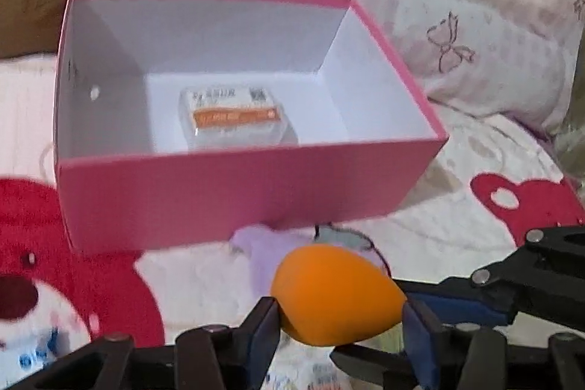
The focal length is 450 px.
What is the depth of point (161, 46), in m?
0.396
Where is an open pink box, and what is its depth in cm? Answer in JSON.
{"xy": [237, 192], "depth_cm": 29.5}
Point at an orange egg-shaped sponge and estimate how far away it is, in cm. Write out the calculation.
Position in the image: (333, 298)
Opposite edges: (314, 243), (357, 341)
Size in pixels = sqrt((357 - 314)**2 + (341 - 243)**2) = 107 px
Physical size ~ 3.8 cm
Depth = focal length * physical size / size in pixels = 450 * 3.8 / 107 = 16.0 cm
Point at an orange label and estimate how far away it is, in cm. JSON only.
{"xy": [237, 118], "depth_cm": 38.0}
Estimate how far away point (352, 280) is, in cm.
15.0
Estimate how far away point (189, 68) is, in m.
0.435
